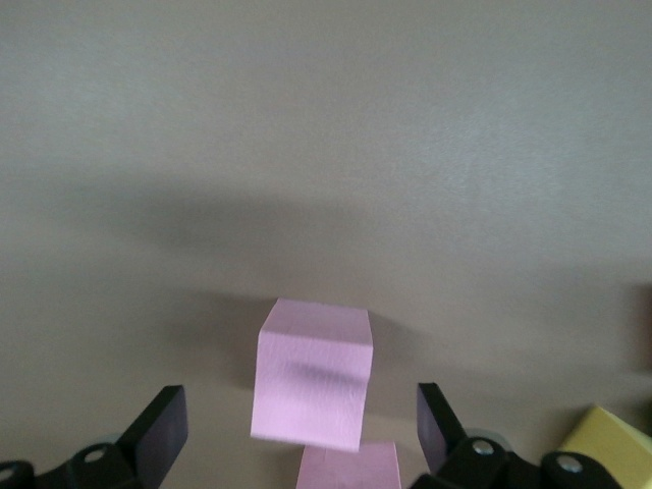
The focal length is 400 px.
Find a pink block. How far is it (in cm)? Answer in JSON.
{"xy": [316, 348], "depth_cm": 19.4}
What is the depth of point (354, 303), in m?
0.258
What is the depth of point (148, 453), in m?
0.118
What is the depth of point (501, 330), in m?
0.255
